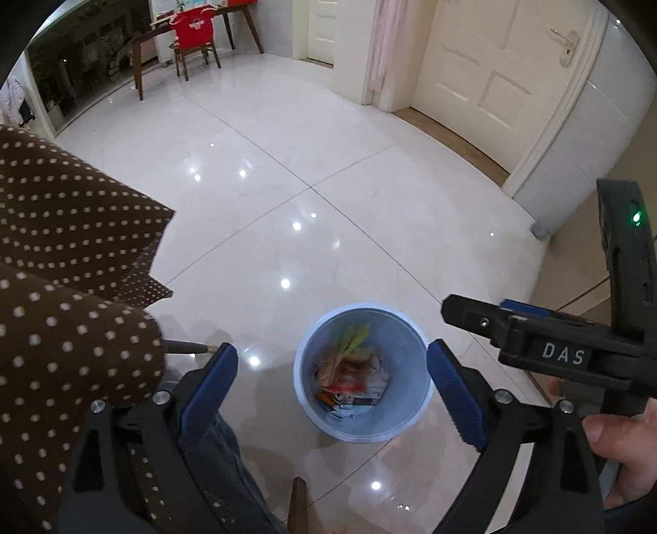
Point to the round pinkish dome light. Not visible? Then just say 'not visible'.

not visible

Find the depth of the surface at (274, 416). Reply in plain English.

About 56.9 cm from the camera.

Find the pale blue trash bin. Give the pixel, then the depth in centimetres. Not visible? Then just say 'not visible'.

(407, 416), 38.2 cm

